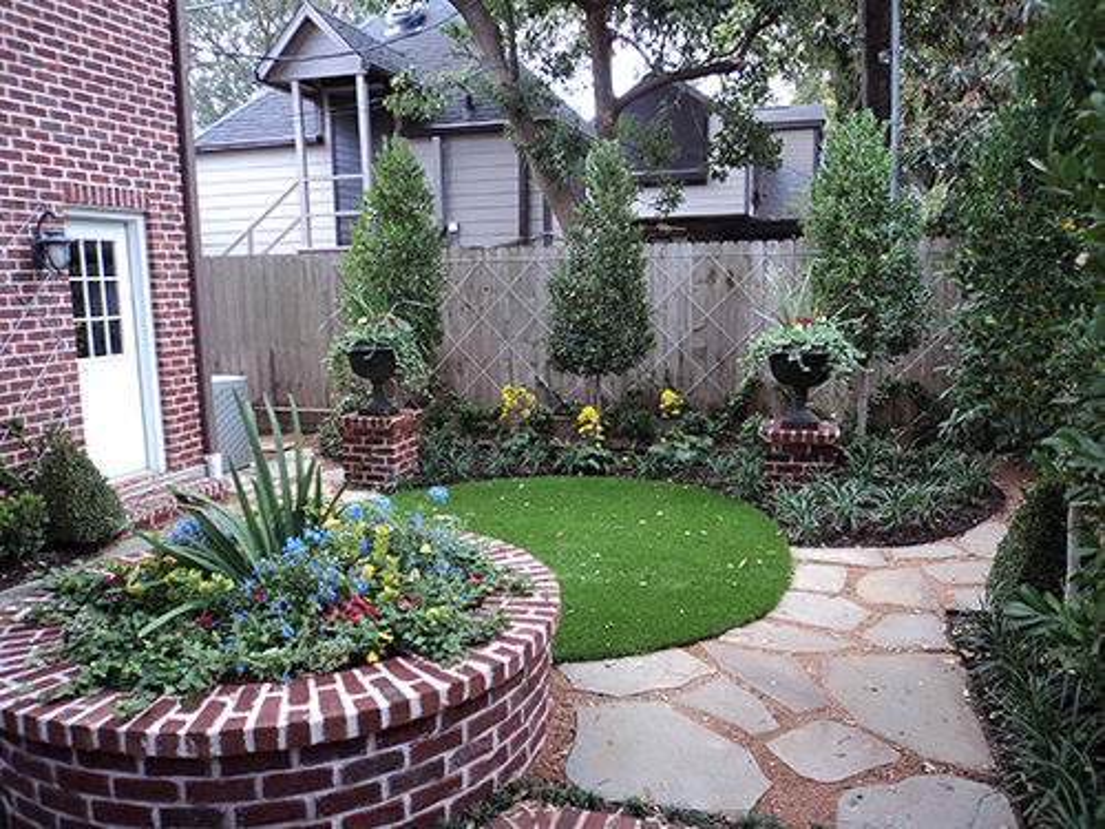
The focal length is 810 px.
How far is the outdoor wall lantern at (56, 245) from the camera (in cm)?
502.3
